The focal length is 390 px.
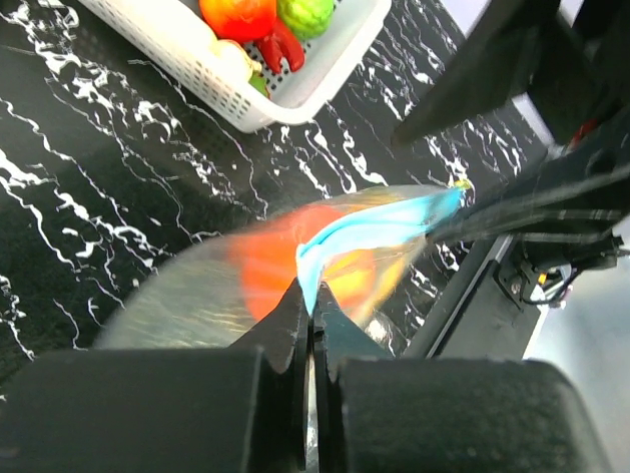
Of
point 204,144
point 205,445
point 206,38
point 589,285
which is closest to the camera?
point 205,445

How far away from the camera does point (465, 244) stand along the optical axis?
561 millimetres

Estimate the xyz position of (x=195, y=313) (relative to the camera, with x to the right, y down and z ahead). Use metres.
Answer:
(-0.100, 0.064, 0.327)

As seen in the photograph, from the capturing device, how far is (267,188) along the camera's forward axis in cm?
43.1

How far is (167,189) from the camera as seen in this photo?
1.243 feet

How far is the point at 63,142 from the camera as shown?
34.6 centimetres

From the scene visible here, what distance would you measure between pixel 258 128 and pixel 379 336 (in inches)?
10.83

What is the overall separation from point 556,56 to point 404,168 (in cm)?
36.2

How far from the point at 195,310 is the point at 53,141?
19.5cm

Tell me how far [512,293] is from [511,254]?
2.41 inches

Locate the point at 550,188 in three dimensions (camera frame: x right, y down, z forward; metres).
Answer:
(0.091, -0.018, 0.149)

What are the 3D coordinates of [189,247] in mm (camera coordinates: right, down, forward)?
(-120, 10, 375)

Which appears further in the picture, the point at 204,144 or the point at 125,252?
the point at 204,144

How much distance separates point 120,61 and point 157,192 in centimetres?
14.1

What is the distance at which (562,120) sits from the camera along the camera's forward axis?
7.45 inches

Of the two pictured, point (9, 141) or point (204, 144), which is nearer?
point (9, 141)

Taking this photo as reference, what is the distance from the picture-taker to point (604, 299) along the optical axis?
69.7cm

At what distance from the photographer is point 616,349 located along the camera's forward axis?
0.673 metres

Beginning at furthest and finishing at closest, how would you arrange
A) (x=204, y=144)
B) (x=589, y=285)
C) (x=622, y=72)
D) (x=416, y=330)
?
(x=589, y=285)
(x=416, y=330)
(x=204, y=144)
(x=622, y=72)

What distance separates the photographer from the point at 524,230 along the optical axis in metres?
0.187

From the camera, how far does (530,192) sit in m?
0.155

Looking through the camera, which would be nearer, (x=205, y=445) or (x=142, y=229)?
(x=205, y=445)

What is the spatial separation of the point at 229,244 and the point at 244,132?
134 millimetres
